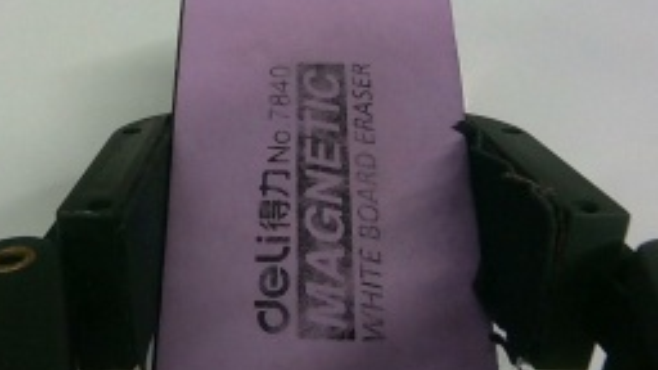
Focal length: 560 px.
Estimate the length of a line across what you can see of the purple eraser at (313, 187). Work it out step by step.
Actual span ≈ 4.5 cm
Opposite edges: (170, 187), (469, 187)
Span in pixels = 469 - 170 = 299 px
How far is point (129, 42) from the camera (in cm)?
17.4
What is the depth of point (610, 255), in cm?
6.5
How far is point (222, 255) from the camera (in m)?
0.080
